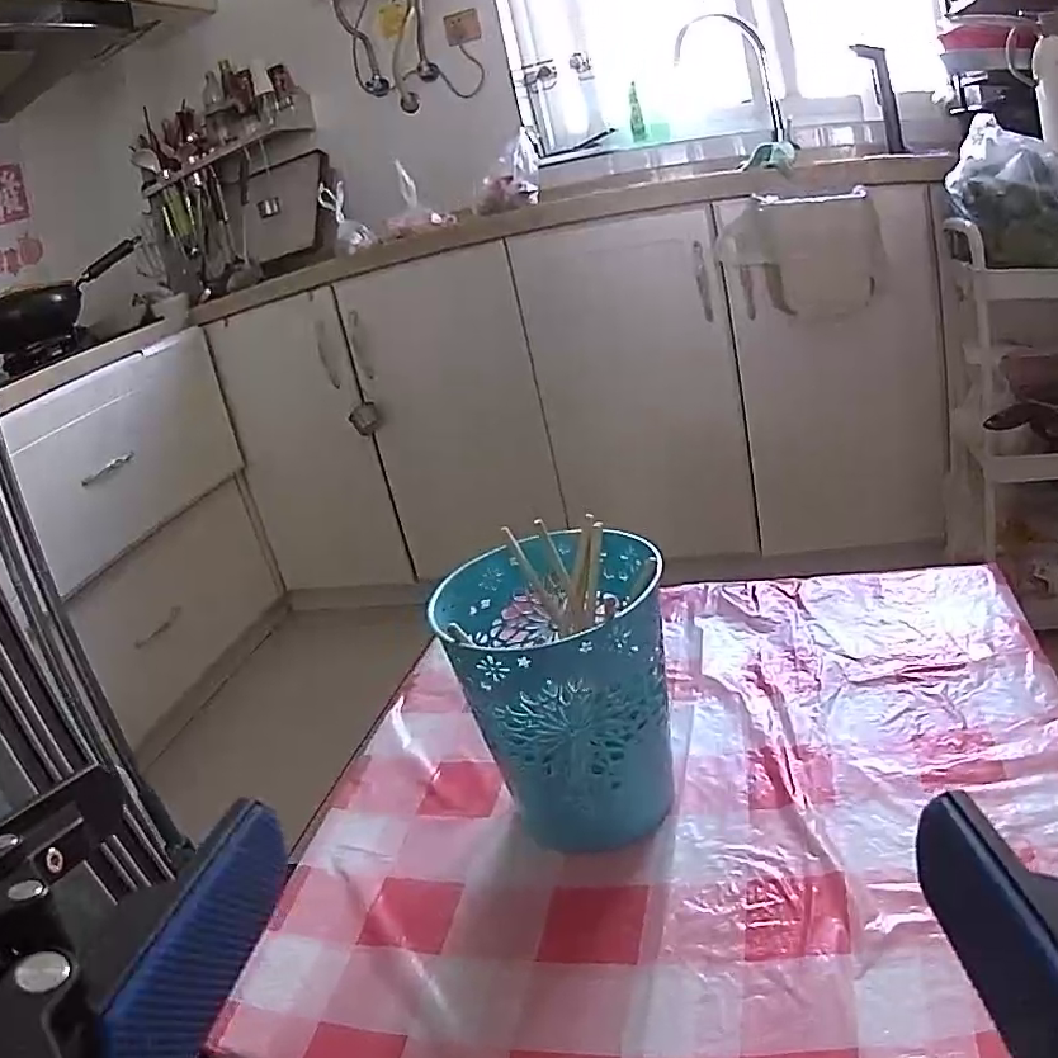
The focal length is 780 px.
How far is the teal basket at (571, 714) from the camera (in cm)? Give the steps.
Real span ≈ 10.2 cm
Edge pixels: (474, 712), (664, 680)
Apparent span = √((664 − 474)² + (712 − 680)²) = 193 px
Depth = focal length × real span / apparent span = 780 × 10.2 / 193 = 41.2 cm
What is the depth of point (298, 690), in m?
1.504
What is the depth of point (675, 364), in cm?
132.7
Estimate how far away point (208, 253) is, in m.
1.752
